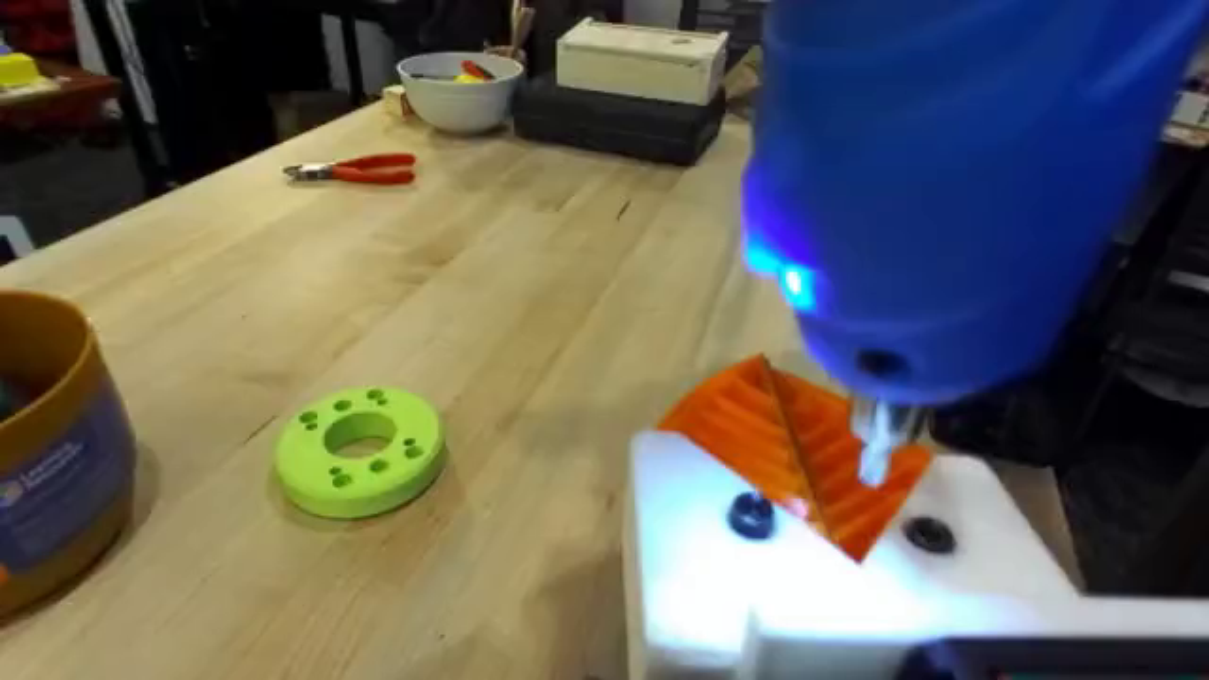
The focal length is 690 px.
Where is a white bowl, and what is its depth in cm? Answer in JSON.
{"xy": [459, 85], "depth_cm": 78.7}
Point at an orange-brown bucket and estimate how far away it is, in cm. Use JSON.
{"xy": [46, 454], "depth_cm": 27.8}
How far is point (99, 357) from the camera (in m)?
0.309
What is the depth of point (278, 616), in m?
0.308
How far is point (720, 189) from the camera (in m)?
0.742
